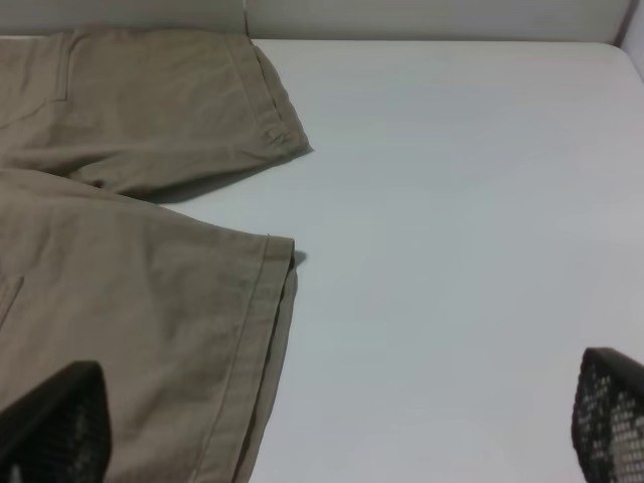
Input: What is the distance between the camera and the surface at x=54, y=46, in mm?
Output: 564 millimeters.
Input: Seen from the camera, which is farther off, the surface at x=609, y=215 or the surface at x=296, y=59?
Output: The surface at x=296, y=59.
Input: How far is it from the surface at x=425, y=201 over to the surface at x=296, y=59, in mm?
Output: 209 millimeters.
Input: How far does the surface at x=338, y=130 lie from the point of view of this shot, in mm?
Output: 508 millimeters.
Input: Please report the distance between the lens and the surface at x=462, y=279. Measure in mm.
Output: 410 millimeters.
Input: Which is closer to the camera if you compare the surface at x=561, y=375 and the surface at x=425, y=201?
Output: The surface at x=561, y=375.
Input: Any idea how far the surface at x=462, y=279 is from the surface at x=609, y=215, in mm?
Output: 130 millimeters.
